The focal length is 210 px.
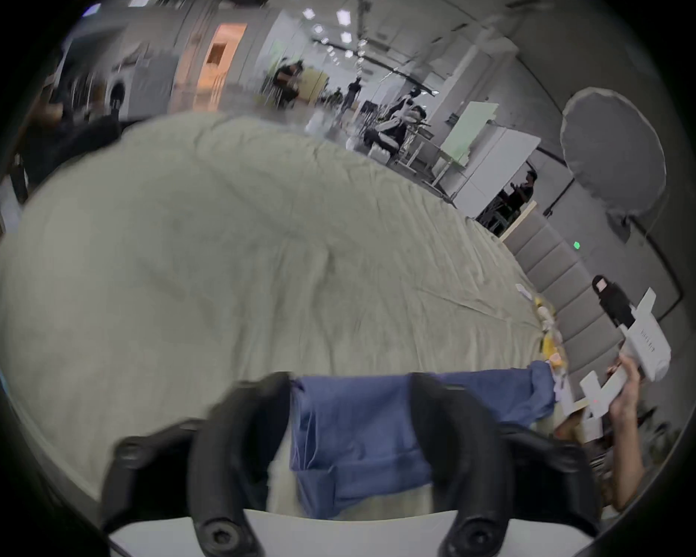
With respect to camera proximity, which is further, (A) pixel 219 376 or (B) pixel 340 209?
(B) pixel 340 209

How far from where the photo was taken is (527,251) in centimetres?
99.4

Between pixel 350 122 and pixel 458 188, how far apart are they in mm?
3456

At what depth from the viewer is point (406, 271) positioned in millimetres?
371

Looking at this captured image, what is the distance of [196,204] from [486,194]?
3.275m

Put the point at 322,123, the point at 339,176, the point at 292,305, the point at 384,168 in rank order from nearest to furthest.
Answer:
the point at 292,305, the point at 339,176, the point at 384,168, the point at 322,123

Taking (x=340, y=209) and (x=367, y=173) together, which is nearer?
(x=340, y=209)

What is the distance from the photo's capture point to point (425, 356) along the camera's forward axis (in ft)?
0.867

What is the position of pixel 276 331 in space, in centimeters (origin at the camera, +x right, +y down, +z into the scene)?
(-7.0, 5.2, 19.6)

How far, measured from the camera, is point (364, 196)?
50.9 centimetres

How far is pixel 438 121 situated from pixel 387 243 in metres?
5.987

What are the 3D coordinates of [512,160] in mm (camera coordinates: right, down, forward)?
(2243, -1640, 2022)

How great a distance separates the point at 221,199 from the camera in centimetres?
27.7

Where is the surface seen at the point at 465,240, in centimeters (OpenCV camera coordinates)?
(43.1, -14.3, 69.6)

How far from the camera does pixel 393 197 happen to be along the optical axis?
1.994 feet

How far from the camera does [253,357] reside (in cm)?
16.9

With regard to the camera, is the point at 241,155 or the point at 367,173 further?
the point at 367,173

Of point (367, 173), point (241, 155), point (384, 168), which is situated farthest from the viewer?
point (384, 168)

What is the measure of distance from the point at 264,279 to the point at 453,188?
4089 mm

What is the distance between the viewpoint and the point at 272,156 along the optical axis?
0.451 m

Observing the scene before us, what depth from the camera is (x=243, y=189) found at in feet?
1.037

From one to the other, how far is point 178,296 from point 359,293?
21.8 cm

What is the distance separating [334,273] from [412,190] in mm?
675
